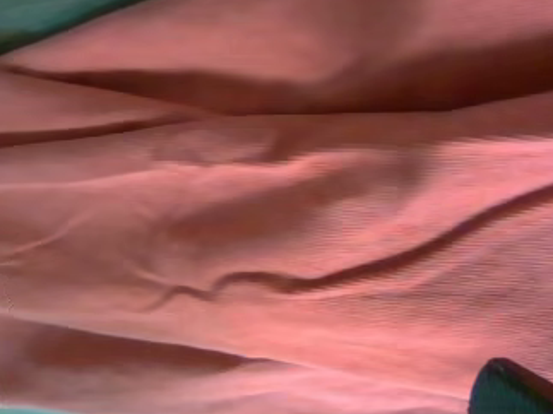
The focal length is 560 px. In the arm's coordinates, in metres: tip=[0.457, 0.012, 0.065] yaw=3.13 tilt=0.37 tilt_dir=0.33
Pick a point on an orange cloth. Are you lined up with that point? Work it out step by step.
Orange cloth: at (387, 165)
Where the gripper would land: (294, 236)
Offset right in the image: about 0.018 m
Offset up in the image: about 0.021 m
Image right, in the arm's axes = (cos(yaw), sin(yaw)) = (cos(3.13), sin(3.13)) = (-1.000, 0.012)
Image up, in the arm's axes = (-sin(yaw), cos(yaw)) = (-0.012, -1.000)
Move = offset right * image right + offset up * image up = 0.018 * (-1.000, 0.012) + 0.021 * (-0.012, -1.000) = (-0.018, -0.021) m
Target = tip + move = (0.457, 0.012) + (-0.018, -0.021) = (0.439, -0.009) m
Distance to move = sqrt((-0.018)^2 + (-0.021)^2) = 0.028 m
Lined up (within 0.02 m)? 0.028 >= 0.02, so no
